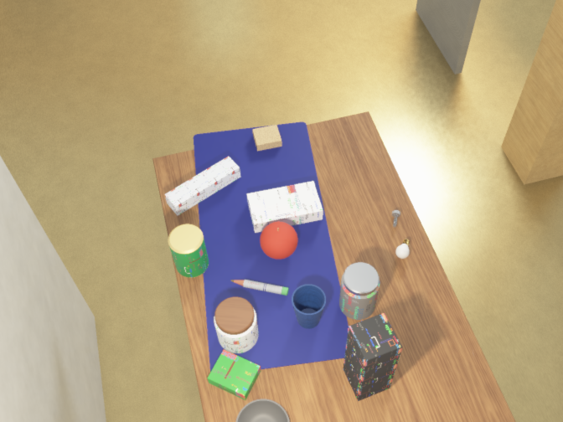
depth reading for the box at (371,356): 1.12 m
camera range to the can at (188,250): 1.36 m
measured depth of the cup at (308,303): 1.38 m
distance from the box at (371,356) to the jar at (236,325): 0.28 m
the point at (282,249) z-depth: 1.42 m
lens-to-point at (197,263) distance: 1.41 m
camera range to the point at (358,363): 1.18 m
distance camera to the point at (349,102): 2.76 m
